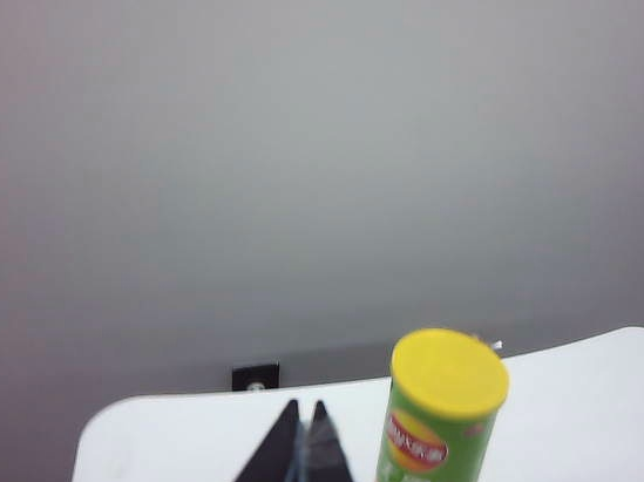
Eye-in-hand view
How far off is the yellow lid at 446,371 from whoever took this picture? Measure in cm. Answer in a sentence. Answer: Measured from the camera, the yellow lid at 446,371 is 32.4 cm away.
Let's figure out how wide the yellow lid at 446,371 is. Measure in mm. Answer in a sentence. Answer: From the image, the width of the yellow lid at 446,371 is estimated at 70 mm.
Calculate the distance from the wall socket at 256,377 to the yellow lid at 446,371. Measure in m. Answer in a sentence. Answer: The real-world distance between the wall socket at 256,377 and the yellow lid at 446,371 is approximately 0.742 m.
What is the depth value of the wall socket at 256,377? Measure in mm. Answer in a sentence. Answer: From where the picture was taken, the wall socket at 256,377 is about 993 mm away.
